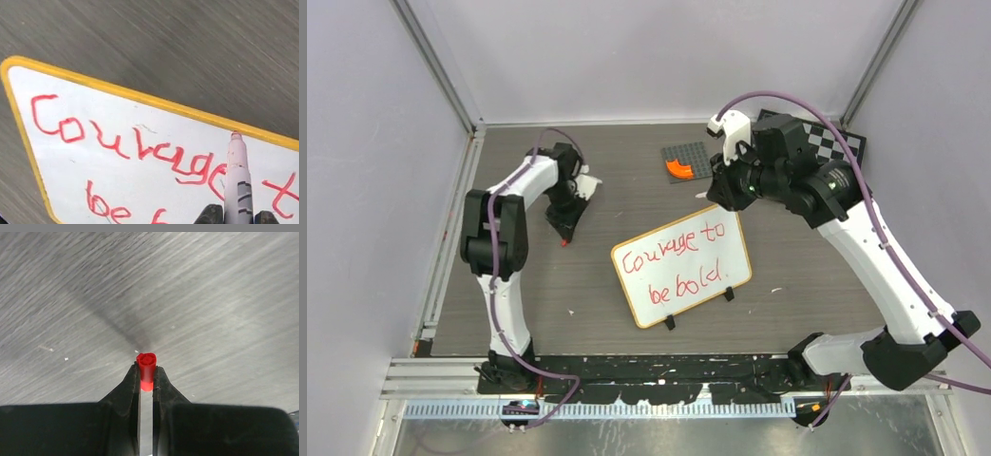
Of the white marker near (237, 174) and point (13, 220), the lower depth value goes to the white marker near (237, 174).
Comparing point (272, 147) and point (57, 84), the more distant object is point (57, 84).
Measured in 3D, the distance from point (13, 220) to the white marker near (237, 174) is 41.5 centimeters.
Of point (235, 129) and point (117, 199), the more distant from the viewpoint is point (117, 199).
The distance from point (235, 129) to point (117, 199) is 15.8 centimeters.
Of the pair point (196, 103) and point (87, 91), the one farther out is point (196, 103).
